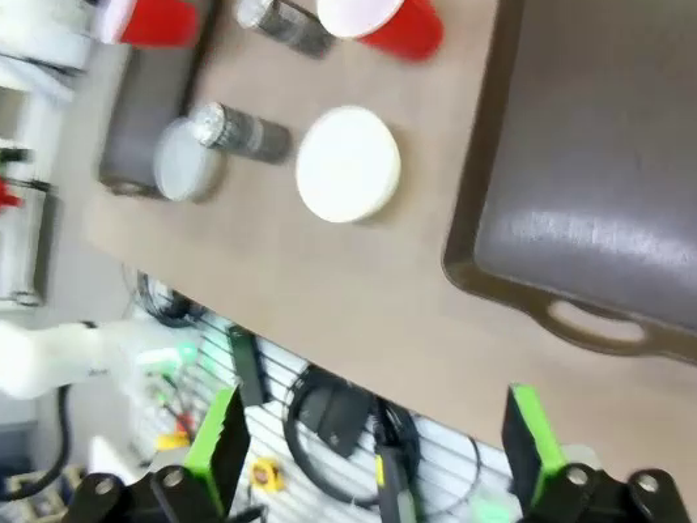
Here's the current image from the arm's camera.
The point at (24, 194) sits 334.3 centimetres from the camera.
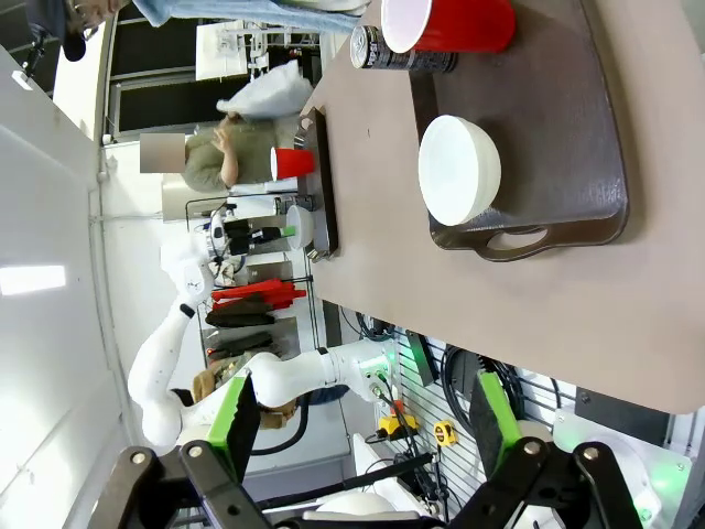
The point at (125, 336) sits 389.7 centimetres from the camera.
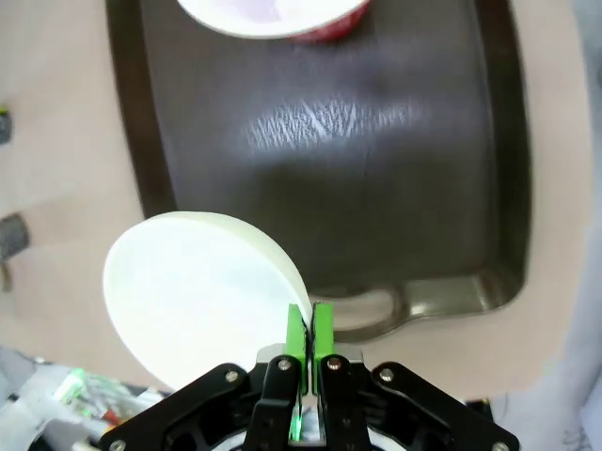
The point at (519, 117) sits 18.2 centimetres from the camera.
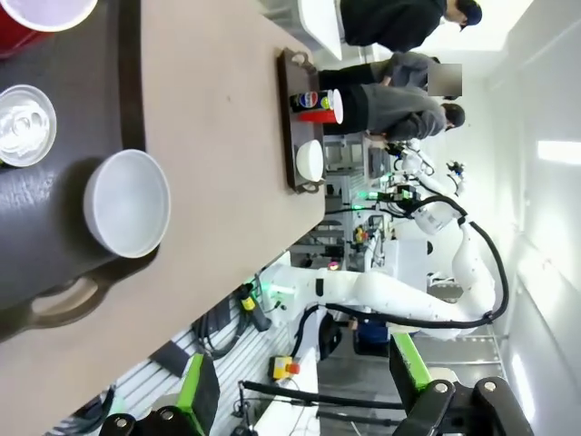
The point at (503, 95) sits 339.6 centimetres from the camera.
